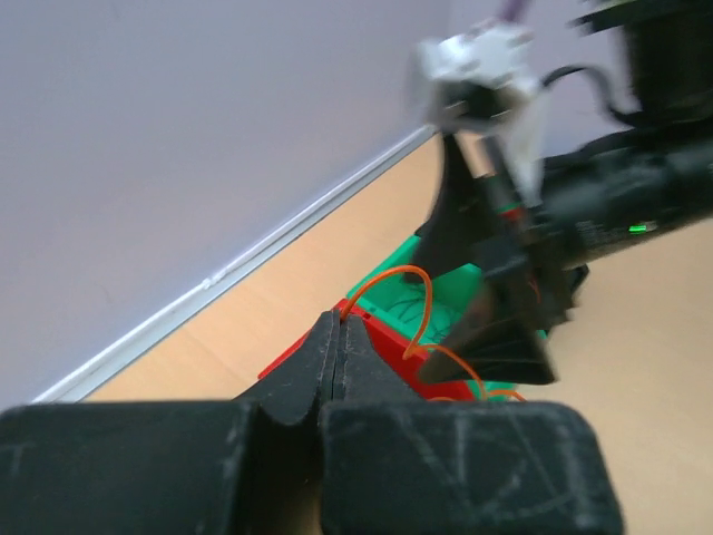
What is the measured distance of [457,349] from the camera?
23.9 cm

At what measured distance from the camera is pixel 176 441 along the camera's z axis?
32mm

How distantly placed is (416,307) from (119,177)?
0.353m

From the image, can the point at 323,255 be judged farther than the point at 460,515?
Yes

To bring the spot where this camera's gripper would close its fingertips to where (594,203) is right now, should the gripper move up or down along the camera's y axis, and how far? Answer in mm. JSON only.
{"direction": "up", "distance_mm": 49}

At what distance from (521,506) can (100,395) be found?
1.788 feet

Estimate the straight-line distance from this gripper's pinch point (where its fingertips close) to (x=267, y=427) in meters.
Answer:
0.108

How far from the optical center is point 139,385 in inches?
18.85

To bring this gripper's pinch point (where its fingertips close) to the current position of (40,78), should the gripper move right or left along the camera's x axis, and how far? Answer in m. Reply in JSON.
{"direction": "left", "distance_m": 0.251}

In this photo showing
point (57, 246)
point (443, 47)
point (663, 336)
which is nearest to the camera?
point (443, 47)

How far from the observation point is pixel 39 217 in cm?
39.5

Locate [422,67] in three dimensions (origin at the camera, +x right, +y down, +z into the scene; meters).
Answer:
(0.027, -0.090, 0.189)

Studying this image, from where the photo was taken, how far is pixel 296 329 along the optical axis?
52.2 cm

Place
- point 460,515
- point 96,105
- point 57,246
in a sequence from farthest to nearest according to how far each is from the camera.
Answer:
point 57,246
point 96,105
point 460,515

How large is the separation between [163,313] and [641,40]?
54.2 centimetres

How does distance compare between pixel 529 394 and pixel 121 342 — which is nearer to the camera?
pixel 529 394

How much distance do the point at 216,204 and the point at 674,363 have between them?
56.0 centimetres

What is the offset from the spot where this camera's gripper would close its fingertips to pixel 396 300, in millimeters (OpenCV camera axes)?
(51, 17, 392)

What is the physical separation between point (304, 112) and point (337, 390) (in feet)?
1.841

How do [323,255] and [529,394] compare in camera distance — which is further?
[323,255]

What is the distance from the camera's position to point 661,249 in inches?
23.17

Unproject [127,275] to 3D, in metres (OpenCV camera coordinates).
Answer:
(-0.265, 0.002, 0.494)

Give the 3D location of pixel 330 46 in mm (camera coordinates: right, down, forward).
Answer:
(-38, -296, 564)

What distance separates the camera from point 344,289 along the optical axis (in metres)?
0.562

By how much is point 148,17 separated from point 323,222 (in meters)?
0.335

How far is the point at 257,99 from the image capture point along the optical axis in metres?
0.518

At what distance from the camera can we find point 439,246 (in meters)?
0.305
